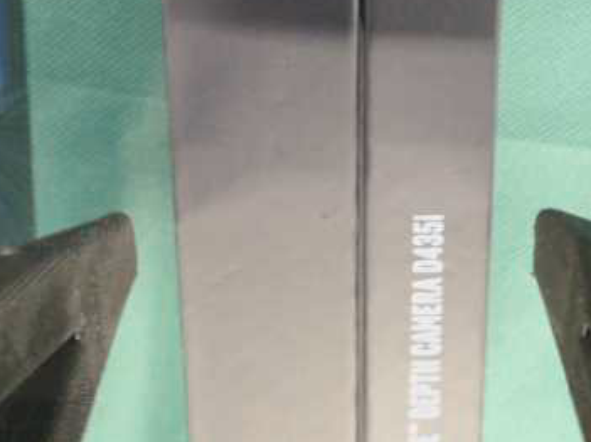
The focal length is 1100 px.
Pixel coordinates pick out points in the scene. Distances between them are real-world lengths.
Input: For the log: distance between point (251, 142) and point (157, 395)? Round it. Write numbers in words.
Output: Six inches
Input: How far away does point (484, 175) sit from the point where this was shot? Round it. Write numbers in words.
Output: Seven inches
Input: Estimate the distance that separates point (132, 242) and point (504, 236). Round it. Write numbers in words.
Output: Six inches
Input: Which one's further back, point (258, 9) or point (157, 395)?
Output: Point (157, 395)
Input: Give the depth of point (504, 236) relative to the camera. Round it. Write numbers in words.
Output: Eleven inches
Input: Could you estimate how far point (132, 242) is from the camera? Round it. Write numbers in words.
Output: Six inches
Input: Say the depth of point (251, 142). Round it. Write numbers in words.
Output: Seven inches
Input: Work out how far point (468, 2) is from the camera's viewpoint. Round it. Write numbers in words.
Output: Seven inches
